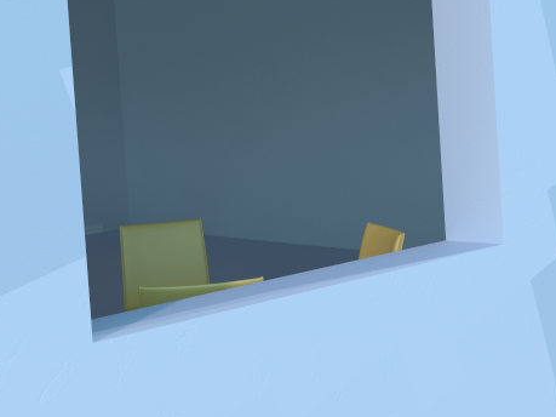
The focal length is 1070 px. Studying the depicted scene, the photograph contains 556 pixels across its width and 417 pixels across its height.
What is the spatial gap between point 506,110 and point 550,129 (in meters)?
0.24

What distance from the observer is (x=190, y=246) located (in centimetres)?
444

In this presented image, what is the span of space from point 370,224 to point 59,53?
2.06 metres

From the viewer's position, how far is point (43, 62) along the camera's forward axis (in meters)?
2.10

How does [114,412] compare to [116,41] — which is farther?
[116,41]

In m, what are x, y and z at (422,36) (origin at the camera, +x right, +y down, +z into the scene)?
(0.98, -1.18, 7.47)

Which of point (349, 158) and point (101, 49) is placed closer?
point (349, 158)

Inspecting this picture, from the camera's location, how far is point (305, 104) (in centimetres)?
829

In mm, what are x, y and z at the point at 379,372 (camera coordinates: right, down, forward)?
(259, 424, 2867)

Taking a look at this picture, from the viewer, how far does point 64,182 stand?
2148 mm

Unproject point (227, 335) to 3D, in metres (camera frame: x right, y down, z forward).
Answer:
(-0.12, 0.29, 2.48)

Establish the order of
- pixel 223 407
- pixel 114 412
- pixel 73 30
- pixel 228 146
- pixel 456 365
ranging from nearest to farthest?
pixel 114 412 < pixel 223 407 < pixel 456 365 < pixel 228 146 < pixel 73 30

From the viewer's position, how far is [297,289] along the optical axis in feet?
8.86

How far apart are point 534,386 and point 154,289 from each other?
123 centimetres

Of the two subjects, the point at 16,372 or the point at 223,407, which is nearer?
the point at 16,372

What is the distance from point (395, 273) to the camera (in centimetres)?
290

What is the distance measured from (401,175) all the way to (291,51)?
1.40 m

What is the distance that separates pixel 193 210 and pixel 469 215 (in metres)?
6.32

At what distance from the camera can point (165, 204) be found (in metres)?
9.81

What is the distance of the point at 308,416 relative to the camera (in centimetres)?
268

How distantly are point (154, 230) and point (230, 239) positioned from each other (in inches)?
182

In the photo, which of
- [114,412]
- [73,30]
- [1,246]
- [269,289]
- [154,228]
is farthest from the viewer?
[73,30]

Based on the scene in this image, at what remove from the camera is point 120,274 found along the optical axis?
752cm
